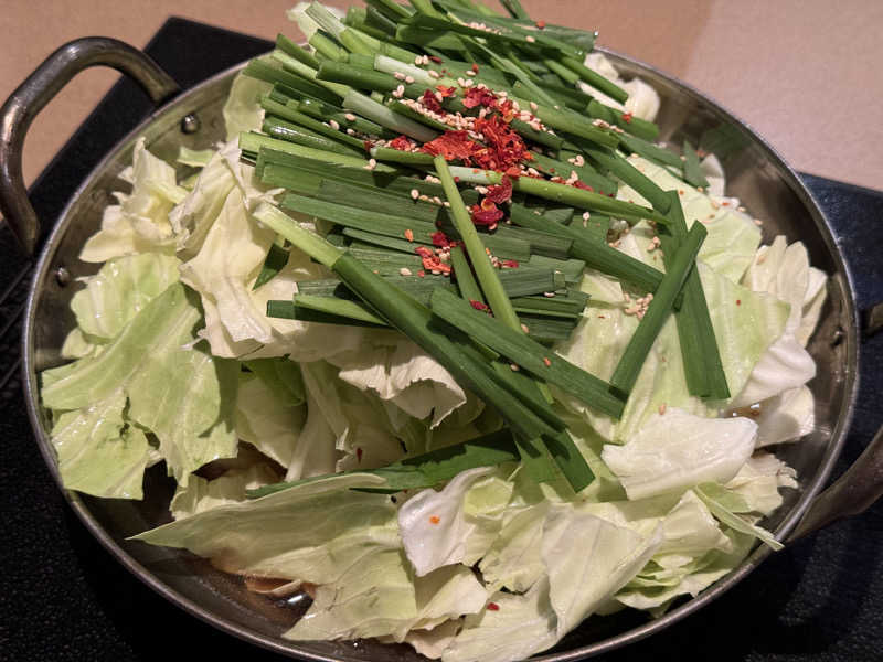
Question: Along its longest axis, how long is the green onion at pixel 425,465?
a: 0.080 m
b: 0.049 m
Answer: a

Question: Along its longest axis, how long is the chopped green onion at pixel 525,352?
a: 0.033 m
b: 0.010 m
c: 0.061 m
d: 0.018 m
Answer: c

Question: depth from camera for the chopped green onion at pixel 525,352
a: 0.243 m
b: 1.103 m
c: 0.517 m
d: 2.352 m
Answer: a

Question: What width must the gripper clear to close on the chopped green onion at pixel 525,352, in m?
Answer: 0.008 m.

